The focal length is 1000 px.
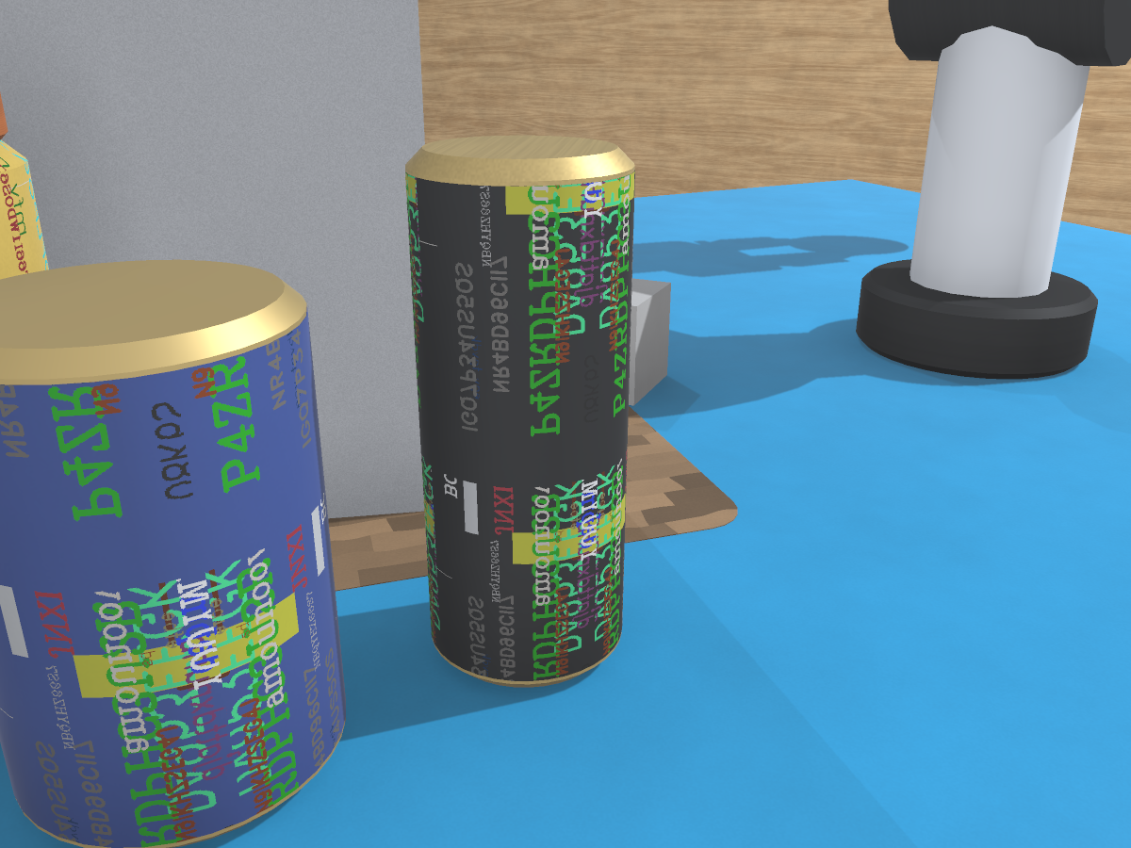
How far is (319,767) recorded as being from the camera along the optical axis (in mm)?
225

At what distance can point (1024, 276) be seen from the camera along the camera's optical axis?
485 mm

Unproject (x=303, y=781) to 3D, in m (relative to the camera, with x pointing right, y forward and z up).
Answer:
(-0.058, 0.220, -0.079)

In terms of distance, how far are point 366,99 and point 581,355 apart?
0.13 meters

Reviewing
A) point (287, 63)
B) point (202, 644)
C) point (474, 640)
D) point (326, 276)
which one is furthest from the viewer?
point (326, 276)

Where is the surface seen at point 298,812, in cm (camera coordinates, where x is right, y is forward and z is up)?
(-5.9, 21.9, -8.5)

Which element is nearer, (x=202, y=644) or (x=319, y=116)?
(x=202, y=644)

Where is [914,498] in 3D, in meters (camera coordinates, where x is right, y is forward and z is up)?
(0.127, 0.362, -0.027)

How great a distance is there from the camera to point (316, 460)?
21.1 cm

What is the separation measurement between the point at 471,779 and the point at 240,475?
92mm

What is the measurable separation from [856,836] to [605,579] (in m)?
0.08

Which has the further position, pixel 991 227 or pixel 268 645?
pixel 991 227

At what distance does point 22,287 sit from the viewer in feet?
0.67

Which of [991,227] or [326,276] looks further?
[991,227]

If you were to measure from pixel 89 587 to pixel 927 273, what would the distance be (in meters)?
0.43

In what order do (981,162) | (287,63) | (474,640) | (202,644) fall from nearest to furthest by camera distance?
(202,644) → (474,640) → (287,63) → (981,162)

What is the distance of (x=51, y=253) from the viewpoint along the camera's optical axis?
0.979 feet

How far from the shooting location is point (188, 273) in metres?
0.22

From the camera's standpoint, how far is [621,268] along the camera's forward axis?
0.23 metres

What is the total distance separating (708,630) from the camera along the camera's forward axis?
0.28 meters

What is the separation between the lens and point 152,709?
192 millimetres

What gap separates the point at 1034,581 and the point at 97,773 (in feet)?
0.86

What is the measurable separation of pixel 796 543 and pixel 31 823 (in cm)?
22.9
